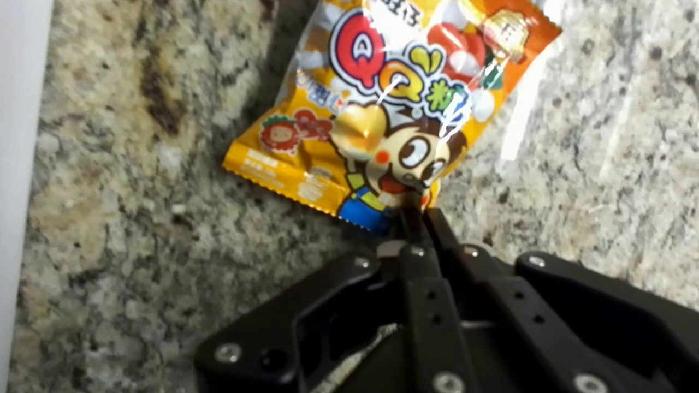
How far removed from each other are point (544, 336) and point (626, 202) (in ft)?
0.514

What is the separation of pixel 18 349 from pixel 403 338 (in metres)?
0.166

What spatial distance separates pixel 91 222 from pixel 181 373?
108 millimetres

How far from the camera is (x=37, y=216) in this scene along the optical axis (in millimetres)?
154

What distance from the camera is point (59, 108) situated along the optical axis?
148 millimetres

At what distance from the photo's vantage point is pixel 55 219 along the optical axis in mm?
155

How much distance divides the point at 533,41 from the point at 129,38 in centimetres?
14.9

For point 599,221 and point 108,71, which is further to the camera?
point 599,221

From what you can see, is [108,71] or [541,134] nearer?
[108,71]

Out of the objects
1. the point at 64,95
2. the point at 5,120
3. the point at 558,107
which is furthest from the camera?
the point at 558,107

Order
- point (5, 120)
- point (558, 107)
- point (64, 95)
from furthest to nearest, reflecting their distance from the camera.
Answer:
point (558, 107) → point (64, 95) → point (5, 120)

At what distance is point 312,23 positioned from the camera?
0.460 ft

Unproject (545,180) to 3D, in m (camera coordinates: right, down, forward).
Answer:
(0.092, -0.008, 0.191)

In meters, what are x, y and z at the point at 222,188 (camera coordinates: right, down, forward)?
(-0.053, -0.004, 0.164)

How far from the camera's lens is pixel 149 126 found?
0.508ft

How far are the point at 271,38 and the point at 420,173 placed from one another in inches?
3.10

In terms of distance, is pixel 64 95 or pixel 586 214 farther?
pixel 586 214

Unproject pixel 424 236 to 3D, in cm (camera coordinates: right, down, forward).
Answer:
(2.6, 1.4, 14.6)

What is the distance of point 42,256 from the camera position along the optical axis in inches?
6.16

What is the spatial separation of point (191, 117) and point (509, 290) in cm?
12.9

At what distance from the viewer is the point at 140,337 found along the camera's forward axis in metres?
0.170

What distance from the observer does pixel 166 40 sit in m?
0.150

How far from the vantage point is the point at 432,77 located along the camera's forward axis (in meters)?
0.144
